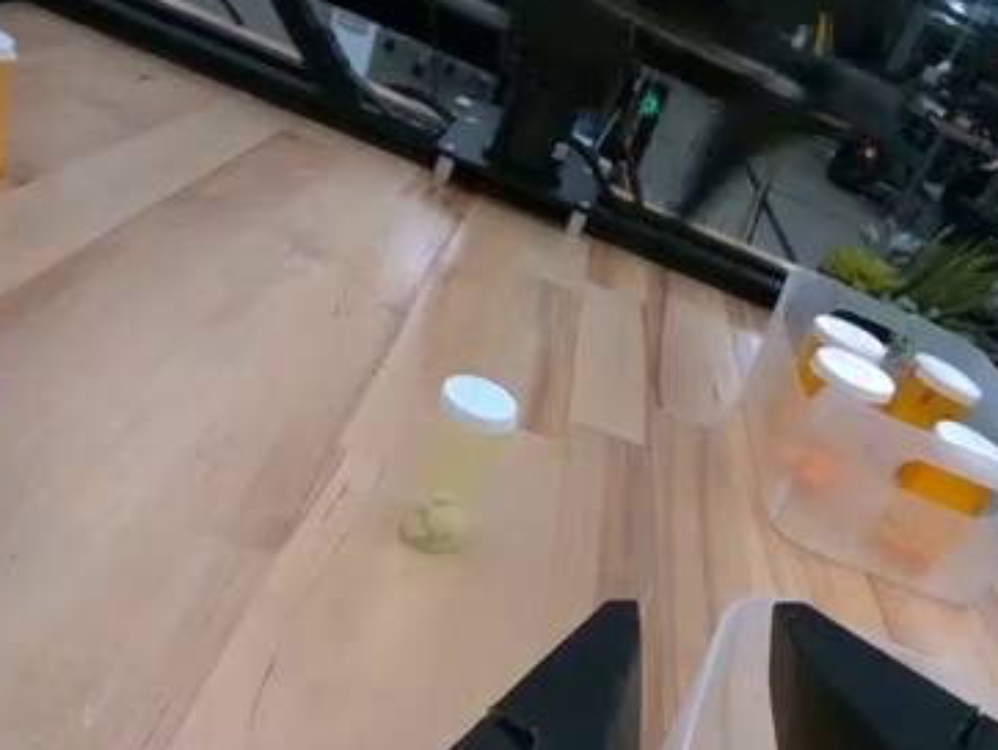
Q1. Holding the gripper still, which way must the pale yellow bottle near (481, 409) be shifted, right or left as the camera sees it, to end up at the gripper?
A1. right

Q2. A gripper starting at the camera moves straight at a fixed speed. Which of the white ribbed cap near (842, 368) or the pale yellow bottle near (481, 409) takes more time to reach?
A2. the white ribbed cap

Q3. If a robot mixed up left and right and fetched what it thought was the right one of the white ribbed cap near (842, 368) and the pale yellow bottle near (481, 409) in this image, which would it bring, the white ribbed cap near (842, 368) or the pale yellow bottle near (481, 409)?
A3. the pale yellow bottle

Q4. Suppose someone stood far beyond both objects, looking straight back toward the camera. Which would be farther from them, the pale yellow bottle near (481, 409) or the white ribbed cap near (842, 368)?
A4. the pale yellow bottle

